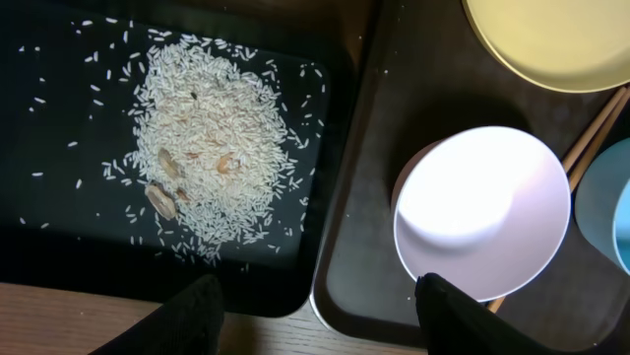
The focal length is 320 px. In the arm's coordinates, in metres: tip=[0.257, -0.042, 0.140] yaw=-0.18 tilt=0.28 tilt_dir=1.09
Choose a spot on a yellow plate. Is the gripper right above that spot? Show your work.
Yellow plate: pixel (558, 39)
Going straight down, the gripper lands at: (299, 186)
Gap right in the image ≈ 0.189 m
Gap up in the image ≈ 0.109 m
Image right, in the arm's axes = (cos(yaw), sin(yaw)) = (cos(-0.18), sin(-0.18)) = (0.984, -0.179)
Image up, in the arm's axes = (-sin(yaw), cos(yaw)) = (0.179, 0.984)
Move = gap right × image right + gap up × image up = 0.189 × (0.984, -0.179) + 0.109 × (0.179, 0.984) = (0.205, 0.073) m
Goal = tip + move = (0.257, -0.042) + (0.205, 0.073) = (0.462, 0.031) m
Length of the move = √(0.205² + 0.073²) = 0.218 m
Lined up (within 0.02 m)? 0.218 ≥ 0.02, so no
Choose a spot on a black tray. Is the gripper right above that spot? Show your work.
Black tray: pixel (77, 255)
Going straight down, the gripper lands at: (299, 186)
Gap right in the image ≈ -0.165 m
Gap up in the image ≈ -0.052 m
Image right, in the arm's axes = (cos(yaw), sin(yaw)) = (cos(-0.18), sin(-0.18)) = (0.984, -0.179)
Image up, in the arm's axes = (-sin(yaw), cos(yaw)) = (0.179, 0.984)
Move = gap right × image right + gap up × image up = -0.165 × (0.984, -0.179) + (-0.052) × (0.179, 0.984) = (-0.172, -0.022) m
Goal = tip + move = (0.257, -0.042) + (-0.172, -0.022) = (0.085, -0.064) m
Length of the move = √((-0.172)² + (-0.022)²) = 0.173 m
Lined up (within 0.02 m)? 0.173 ≥ 0.02, so no
